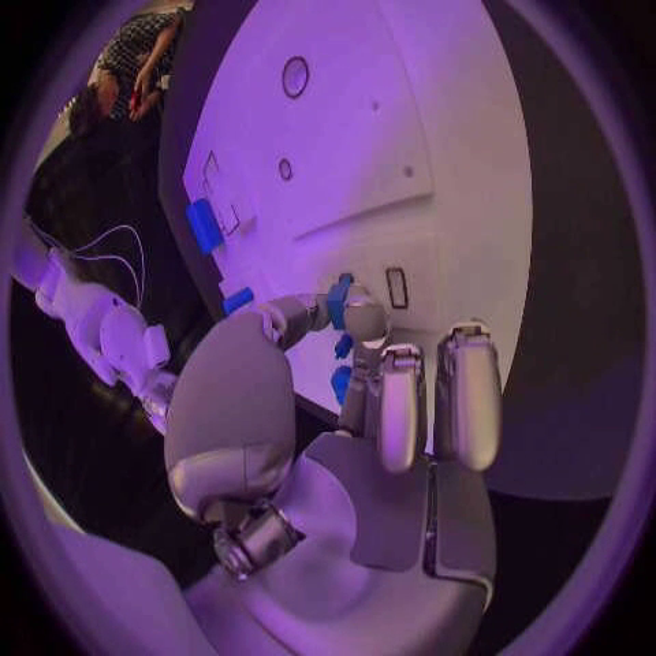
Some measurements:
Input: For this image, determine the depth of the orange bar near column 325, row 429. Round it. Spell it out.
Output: Not in frame.
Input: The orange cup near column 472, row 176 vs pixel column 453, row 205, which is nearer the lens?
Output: Not in view.
